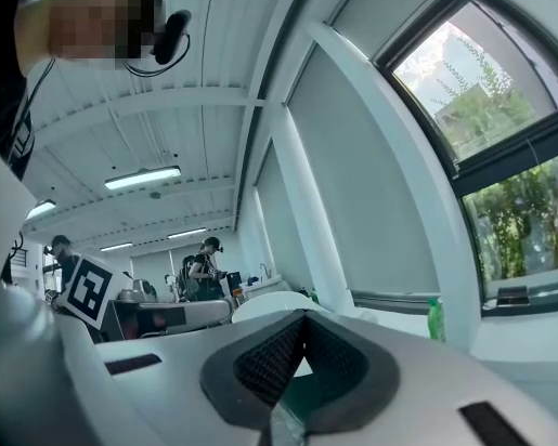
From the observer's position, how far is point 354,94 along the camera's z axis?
0.780 m

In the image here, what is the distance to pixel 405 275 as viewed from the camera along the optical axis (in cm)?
66.6

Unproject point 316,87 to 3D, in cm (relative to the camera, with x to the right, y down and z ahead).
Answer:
(26.4, -109.1, 108.1)

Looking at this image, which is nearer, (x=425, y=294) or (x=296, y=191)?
(x=425, y=294)

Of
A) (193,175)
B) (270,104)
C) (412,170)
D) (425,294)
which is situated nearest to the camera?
(412,170)

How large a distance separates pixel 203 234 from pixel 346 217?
165.33 inches

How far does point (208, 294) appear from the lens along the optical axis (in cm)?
186.0

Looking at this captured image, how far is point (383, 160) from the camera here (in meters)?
0.715

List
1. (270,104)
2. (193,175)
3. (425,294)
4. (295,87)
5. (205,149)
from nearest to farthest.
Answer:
1. (425,294)
2. (295,87)
3. (270,104)
4. (205,149)
5. (193,175)

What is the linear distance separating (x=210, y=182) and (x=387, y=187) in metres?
3.163

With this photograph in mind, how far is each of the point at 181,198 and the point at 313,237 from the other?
3.300 m

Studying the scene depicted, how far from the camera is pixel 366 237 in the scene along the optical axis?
90.0 centimetres

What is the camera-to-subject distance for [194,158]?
247.5 cm

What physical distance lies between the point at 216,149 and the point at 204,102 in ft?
3.373

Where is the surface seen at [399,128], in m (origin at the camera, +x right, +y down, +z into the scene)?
(0.410, -0.346, 0.442)

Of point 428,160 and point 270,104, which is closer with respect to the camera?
point 428,160

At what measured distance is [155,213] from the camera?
3.588 metres

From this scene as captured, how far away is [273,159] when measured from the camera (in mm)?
2146

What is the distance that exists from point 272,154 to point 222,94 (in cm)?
95.0

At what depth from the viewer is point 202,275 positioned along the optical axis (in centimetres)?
190.7

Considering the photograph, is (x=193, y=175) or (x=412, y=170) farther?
(x=193, y=175)

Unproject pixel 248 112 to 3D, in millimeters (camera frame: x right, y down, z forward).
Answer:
(-375, -1264, 1702)

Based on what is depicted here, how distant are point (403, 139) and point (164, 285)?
201.82 inches
